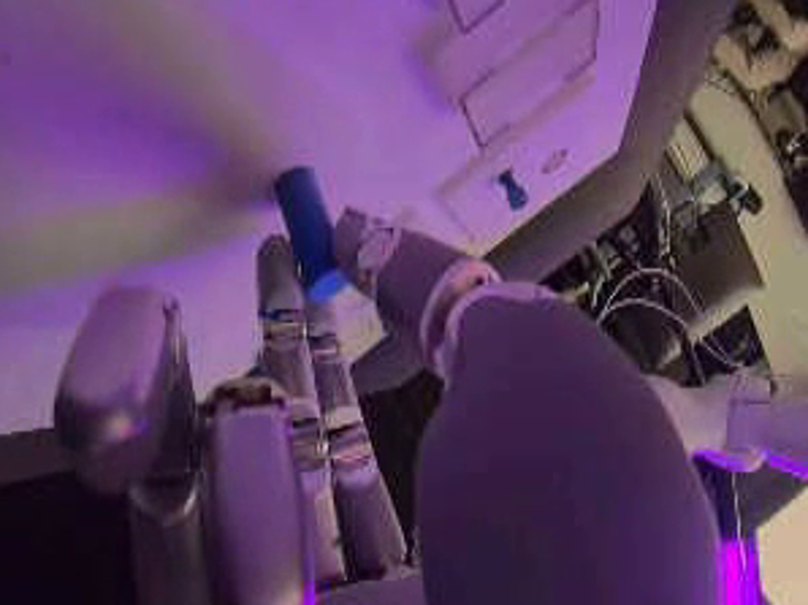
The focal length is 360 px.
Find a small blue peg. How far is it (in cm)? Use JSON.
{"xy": [305, 226], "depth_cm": 11.8}
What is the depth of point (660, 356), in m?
1.420
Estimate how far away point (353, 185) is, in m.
0.165
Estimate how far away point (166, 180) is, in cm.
10.1
